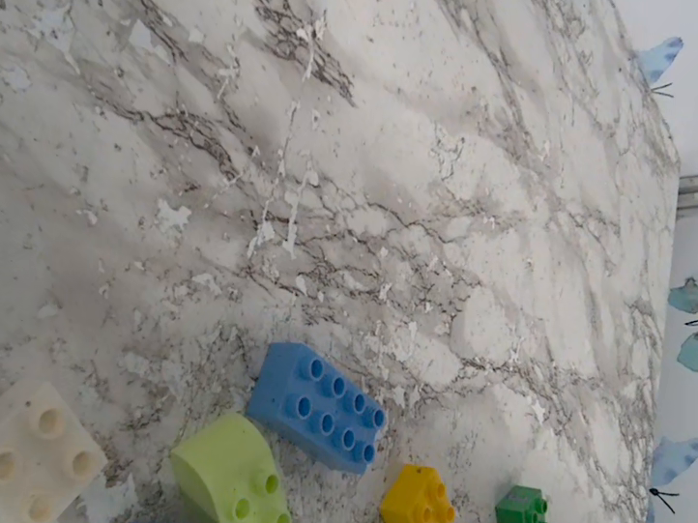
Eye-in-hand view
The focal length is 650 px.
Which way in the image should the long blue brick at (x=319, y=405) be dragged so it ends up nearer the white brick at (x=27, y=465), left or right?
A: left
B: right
A
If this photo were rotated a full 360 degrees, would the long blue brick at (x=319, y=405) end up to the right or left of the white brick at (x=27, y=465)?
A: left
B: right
B
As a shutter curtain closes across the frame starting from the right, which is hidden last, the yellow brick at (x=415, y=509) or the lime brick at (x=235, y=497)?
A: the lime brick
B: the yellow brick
A
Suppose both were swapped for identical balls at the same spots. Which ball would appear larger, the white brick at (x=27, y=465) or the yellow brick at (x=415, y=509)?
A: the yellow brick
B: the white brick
B
